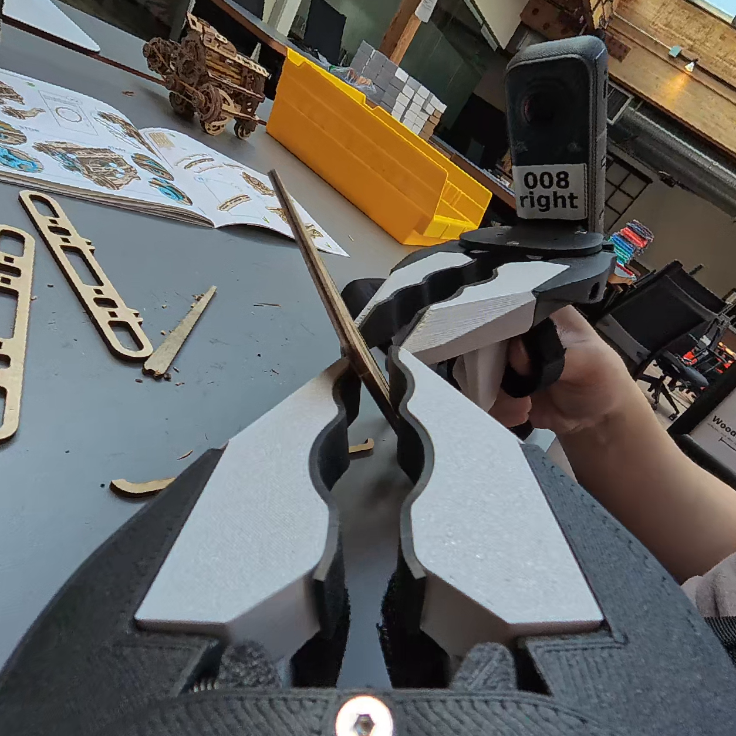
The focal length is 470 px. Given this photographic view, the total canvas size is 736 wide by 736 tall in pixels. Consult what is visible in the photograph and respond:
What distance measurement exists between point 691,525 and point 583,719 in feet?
1.054

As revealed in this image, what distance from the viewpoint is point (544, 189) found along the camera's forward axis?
255 millimetres

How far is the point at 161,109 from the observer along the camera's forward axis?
19.71 inches

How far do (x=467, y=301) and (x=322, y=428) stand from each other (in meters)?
0.095

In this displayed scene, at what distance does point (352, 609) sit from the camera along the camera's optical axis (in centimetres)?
16.7

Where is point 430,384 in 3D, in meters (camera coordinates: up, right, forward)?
(-0.004, 0.015, 0.115)

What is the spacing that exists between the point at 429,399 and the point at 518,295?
9.1 centimetres

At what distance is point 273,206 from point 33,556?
0.371 meters

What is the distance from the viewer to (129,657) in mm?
59

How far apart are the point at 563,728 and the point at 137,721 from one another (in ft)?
0.149

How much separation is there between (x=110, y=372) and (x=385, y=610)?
143 mm

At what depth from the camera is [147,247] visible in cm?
28.3

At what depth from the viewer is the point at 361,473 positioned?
229mm

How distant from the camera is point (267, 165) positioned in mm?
557

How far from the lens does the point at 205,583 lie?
0.068 m

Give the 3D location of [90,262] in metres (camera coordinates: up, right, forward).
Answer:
(0.051, -0.134, 0.237)

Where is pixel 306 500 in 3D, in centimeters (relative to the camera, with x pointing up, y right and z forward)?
(-2.3, -1.1, 8.2)

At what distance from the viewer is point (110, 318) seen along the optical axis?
8.37 inches
